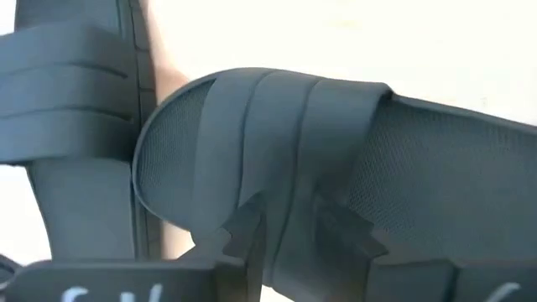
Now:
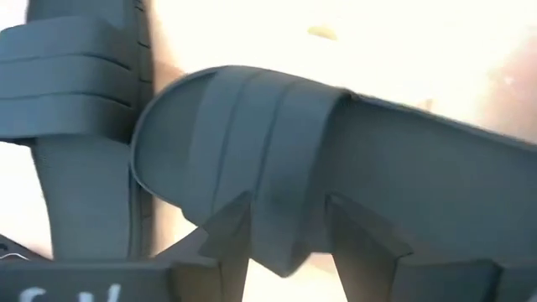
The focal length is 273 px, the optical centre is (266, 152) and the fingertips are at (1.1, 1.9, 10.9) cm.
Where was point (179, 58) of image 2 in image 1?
[181, 62]
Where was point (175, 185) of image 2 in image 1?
[183, 207]
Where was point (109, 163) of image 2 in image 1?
[109, 185]
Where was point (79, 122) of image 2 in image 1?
[75, 141]
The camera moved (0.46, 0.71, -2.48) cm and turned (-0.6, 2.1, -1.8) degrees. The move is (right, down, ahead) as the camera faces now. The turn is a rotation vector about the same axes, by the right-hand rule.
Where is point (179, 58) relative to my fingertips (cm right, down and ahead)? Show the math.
Same point in image 1: (181, 62)
Lens distortion: small
With the camera's turn undone = (181, 62) rotated by (0.6, -2.1, 1.8) degrees = (173, 55)
Disparity in x = 173 − 179 = -6 px, too small to triangulate
Estimated depth ≈ 19.1 cm
Right of the camera = (x − centre x) × depth ÷ focal length = (179 − 266) × 19.1 ÷ 273 = -6.1 cm
Down from the camera = (y − centre y) × depth ÷ focal length = (58 − 152) × 19.1 ÷ 273 = -6.6 cm
From the fingertips = (right, down, depth) − fingertips = (-6.1, -6.6, 19.1) − (1.1, 1.9, 10.9) = (-7.2, -8.5, 8.2) cm
Between the fingers? no
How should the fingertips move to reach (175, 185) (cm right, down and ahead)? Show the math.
Same point in image 1: (183, 207)
Lens distortion: small
With the camera's turn undone = (183, 207) rotated by (0.6, -2.1, 1.8) degrees = (170, 202)
Disparity in y = 202 − 185 = 17 px
Pixels from centre = 202 − 152 = 50 px
Depth = (focal length × move down − pixels from centre × move ahead) ÷ disparity = (273 × 0.71 − 50 × (-2.48)) ÷ 17 = (193.83 − (-124)) ÷ 17 = 317.83 ÷ 17 = 18.7 cm
Right of the camera = (x − centre x) × depth ÷ focal length = (175 − 266) × 18.7 ÷ 273 = -6.2 cm
Down from the camera = (y − centre y) × depth ÷ focal length = (185 − 152) × 18.7 ÷ 273 = 2.3 cm
From the fingertips = (right, down, depth) − fingertips = (-6.2, 2.3, 18.7) − (1.1, 1.9, 10.9) = (-7.3, 0.4, 7.8) cm
Between the fingers? no
